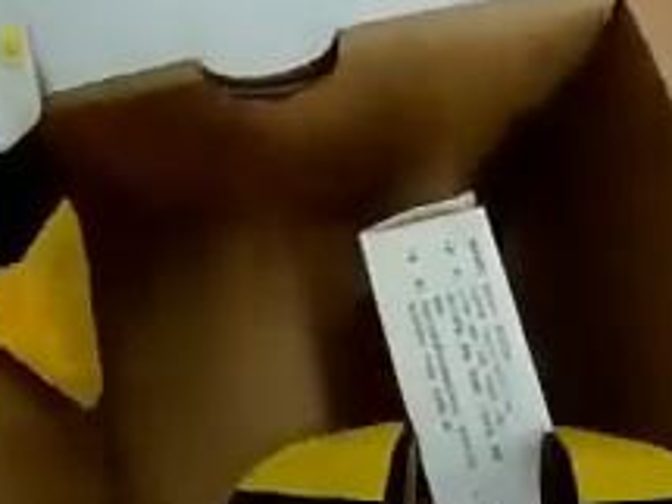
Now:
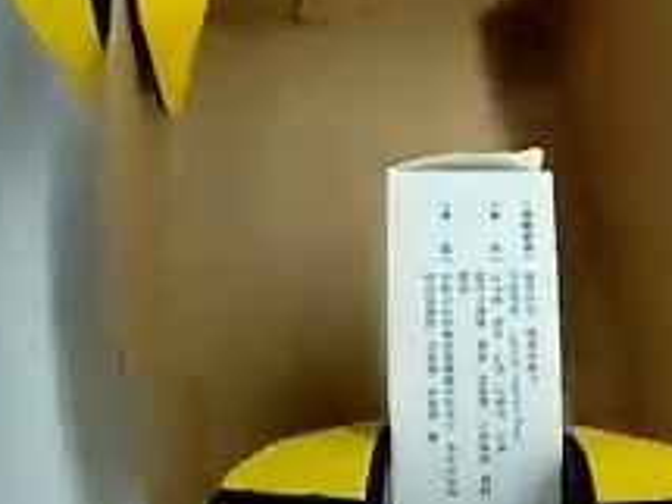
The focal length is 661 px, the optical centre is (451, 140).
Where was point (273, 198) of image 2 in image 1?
[241, 433]
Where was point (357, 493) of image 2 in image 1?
on the gripper
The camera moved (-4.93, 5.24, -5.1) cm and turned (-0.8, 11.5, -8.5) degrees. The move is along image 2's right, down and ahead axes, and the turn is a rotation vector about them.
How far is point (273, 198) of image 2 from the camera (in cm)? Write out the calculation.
Match in image 1: (241, 433)
Lens distortion: too large to triangulate
Estimated depth ≈ 20.9 cm
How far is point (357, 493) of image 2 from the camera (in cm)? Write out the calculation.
Match in image 1: it moves with the camera, so can't triangulate
Estimated depth ≈ 8.1 cm
